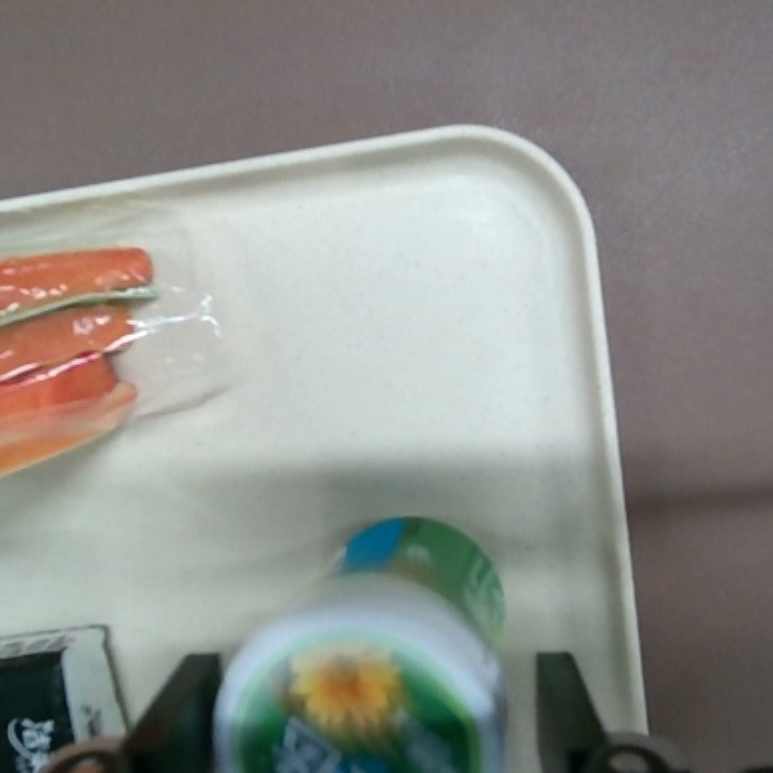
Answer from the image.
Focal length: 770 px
If the hand keeps moving straight where it points, how far until the fingertips are level with the cream tray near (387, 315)? Give it in cm. -> 7 centimeters more.
Could you work out the full three-part move from my fingertips to the green gum? Give it in cm. -> You'd move 0 centimeters to the left, 1 centimeter down and 2 centimeters back.
